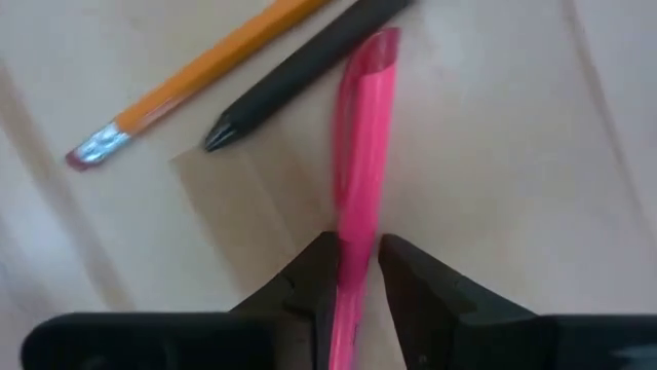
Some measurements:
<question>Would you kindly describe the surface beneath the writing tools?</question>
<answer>A pale, flat surface with light brown marks</answer>
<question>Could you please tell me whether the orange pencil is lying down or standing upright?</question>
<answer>Lying down</answer>
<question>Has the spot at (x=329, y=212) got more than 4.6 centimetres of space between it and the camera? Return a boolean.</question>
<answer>True</answer>
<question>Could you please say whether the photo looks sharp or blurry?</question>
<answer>Somewhat blurry</answer>
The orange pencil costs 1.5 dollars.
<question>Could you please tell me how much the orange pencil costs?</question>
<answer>1.5 dollars</answer>
